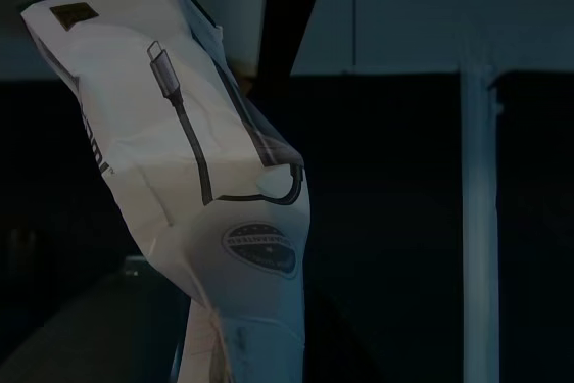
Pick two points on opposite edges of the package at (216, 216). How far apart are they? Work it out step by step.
Actual size ≈ 4.5 cm
Edges: (141, 250), (303, 177)
Size in pixels = √((303 - 141)² + (250 - 177)²) = 178 px
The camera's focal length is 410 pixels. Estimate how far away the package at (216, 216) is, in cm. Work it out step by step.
Depth = focal length × actual size / size in pixels = 410 × 4.5 / 178 = 10.4 cm
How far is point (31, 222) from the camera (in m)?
0.623
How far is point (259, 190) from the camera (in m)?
0.098
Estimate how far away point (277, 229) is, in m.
0.085
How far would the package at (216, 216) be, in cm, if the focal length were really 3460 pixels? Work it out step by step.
Depth = focal length × actual size / size in pixels = 3460 × 4.5 / 178 = 87.5 cm
